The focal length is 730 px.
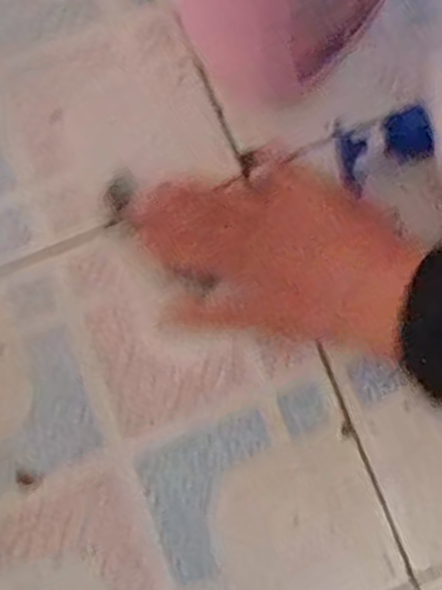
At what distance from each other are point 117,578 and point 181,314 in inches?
5.71

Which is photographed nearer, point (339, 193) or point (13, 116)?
point (339, 193)

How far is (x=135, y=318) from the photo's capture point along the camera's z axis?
430 mm

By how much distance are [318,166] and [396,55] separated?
84mm

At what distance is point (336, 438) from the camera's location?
0.413 m

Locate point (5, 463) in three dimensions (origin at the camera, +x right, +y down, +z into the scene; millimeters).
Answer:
(-116, 90, 433)

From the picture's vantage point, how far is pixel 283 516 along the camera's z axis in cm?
41.4

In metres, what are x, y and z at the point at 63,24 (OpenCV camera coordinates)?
(-0.100, -0.175, 0.469)

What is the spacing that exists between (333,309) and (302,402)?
0.181 ft

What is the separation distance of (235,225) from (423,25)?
17.0 cm

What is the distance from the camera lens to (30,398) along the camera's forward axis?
43.8 cm

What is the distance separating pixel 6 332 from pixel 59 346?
32 mm

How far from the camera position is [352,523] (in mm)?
408

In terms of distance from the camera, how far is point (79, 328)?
437 mm

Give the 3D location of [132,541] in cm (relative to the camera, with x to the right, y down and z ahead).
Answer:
(-4.6, 13.3, 42.5)

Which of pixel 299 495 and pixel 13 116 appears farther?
pixel 13 116

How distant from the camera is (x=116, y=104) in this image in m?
0.453

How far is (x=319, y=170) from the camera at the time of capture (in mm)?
427

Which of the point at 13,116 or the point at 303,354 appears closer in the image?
the point at 303,354

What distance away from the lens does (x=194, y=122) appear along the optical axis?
0.446 m

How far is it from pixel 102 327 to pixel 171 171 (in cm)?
9.9
